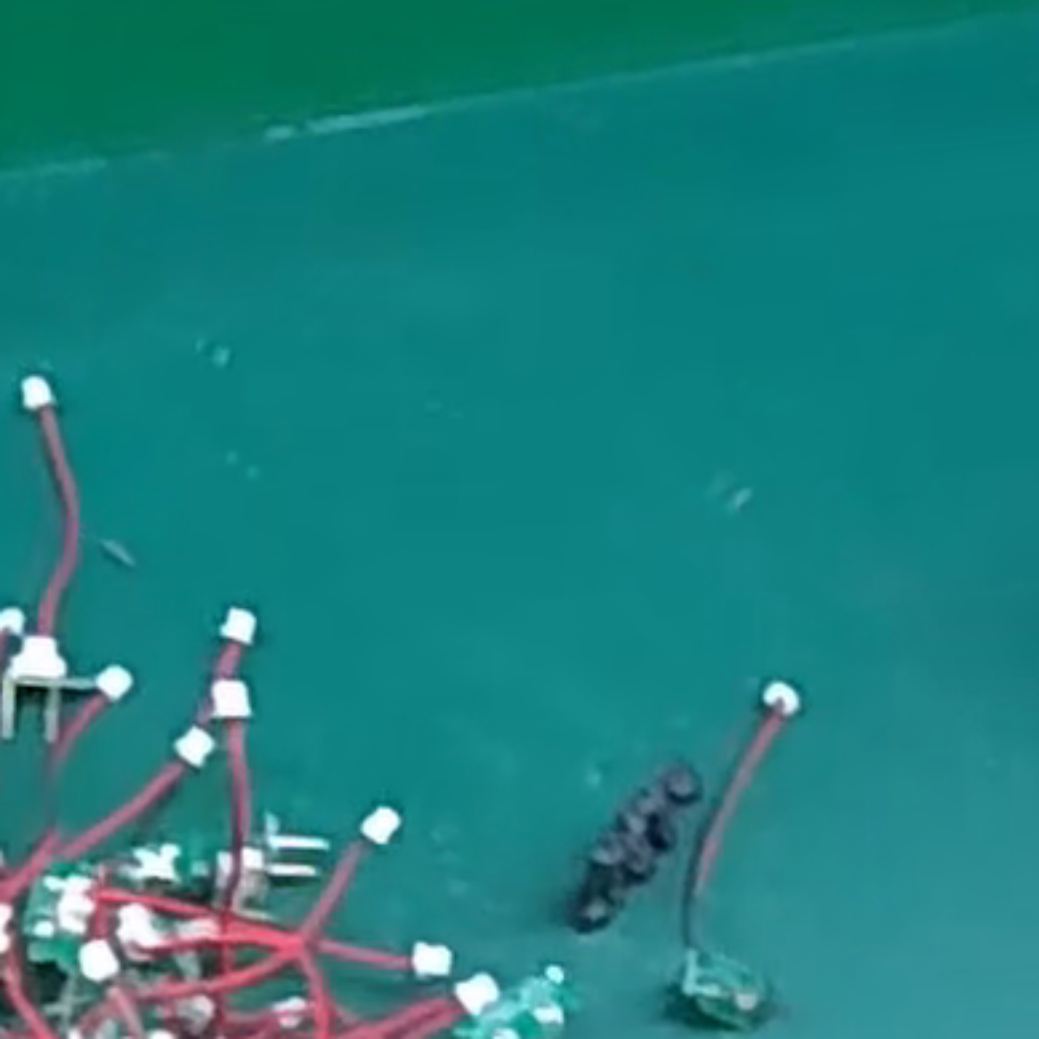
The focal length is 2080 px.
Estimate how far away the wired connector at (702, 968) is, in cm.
31.6
